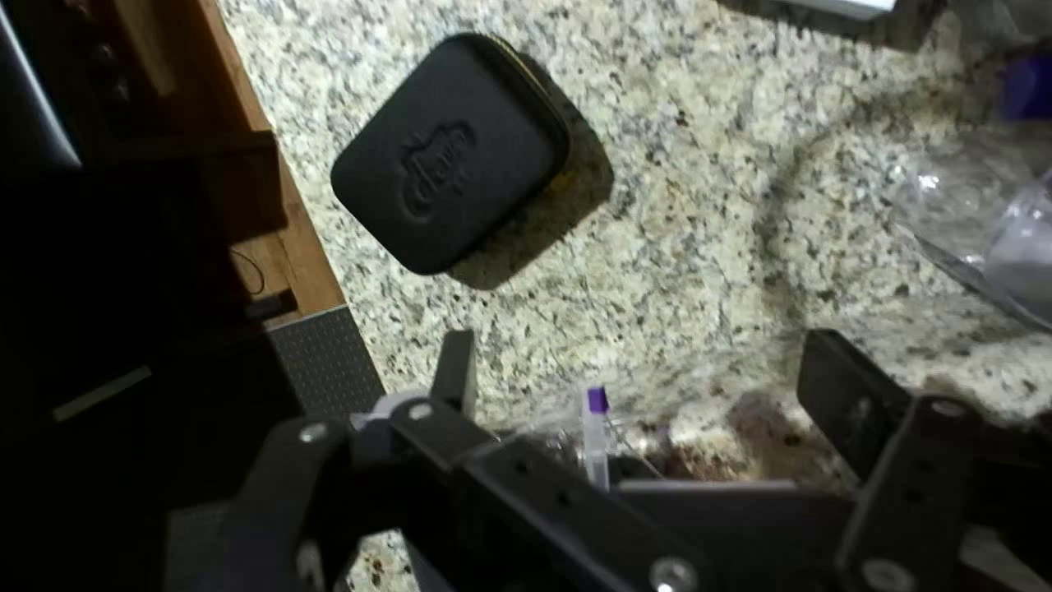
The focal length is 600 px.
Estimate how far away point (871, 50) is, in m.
0.333
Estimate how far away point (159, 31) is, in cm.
140.7
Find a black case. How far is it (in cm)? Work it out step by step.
Location: (458, 150)
Edge pixels: (373, 233), (532, 74)
Size in pixels = sqrt((532 - 373)^2 + (233 - 74)^2) = 225 px
Real size ≈ 15.3 cm
Depth = focal length * real size / size in pixels = 600 * 15.3 / 225 = 40.8 cm
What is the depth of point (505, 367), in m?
0.461
